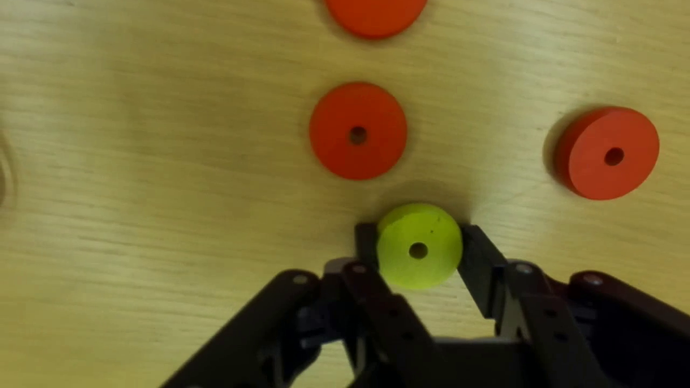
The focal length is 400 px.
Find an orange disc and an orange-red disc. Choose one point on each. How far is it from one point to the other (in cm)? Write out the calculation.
Orange disc: at (358, 125), depth ~ 14.6 cm
Orange-red disc: at (374, 19), depth ~ 13.3 cm
Gap across the image ~ 3.4 cm
Depth gap = 14.6 - 13.3 = 1.3 cm
Straight-line distance = sqrt(gap across the image**2 + depth gap**2) = sqrt(3.4**2 + 1.3**2) = 3.6 cm
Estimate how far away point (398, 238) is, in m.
0.155
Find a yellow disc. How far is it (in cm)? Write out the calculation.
Position in the image: (420, 237)
Edges: (419, 203), (419, 288)
Apparent span = 288 - 203 = 85 px
Real span ~ 3.4 cm
Depth = focal length * real span / apparent span = 400 * 3.4 / 85 = 16.0 cm
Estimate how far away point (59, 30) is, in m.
0.139
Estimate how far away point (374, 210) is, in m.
0.168
